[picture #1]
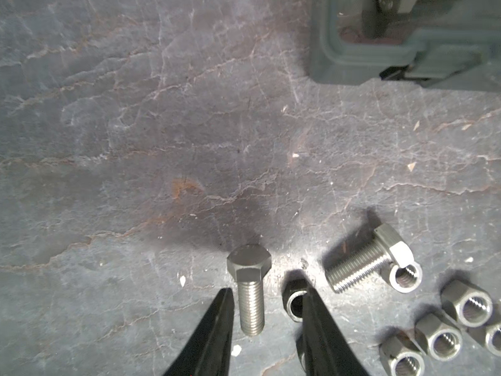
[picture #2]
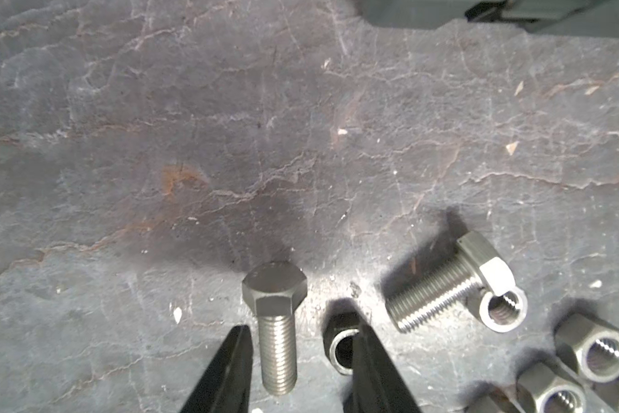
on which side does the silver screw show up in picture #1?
right

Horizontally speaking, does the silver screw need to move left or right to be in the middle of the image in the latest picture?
left

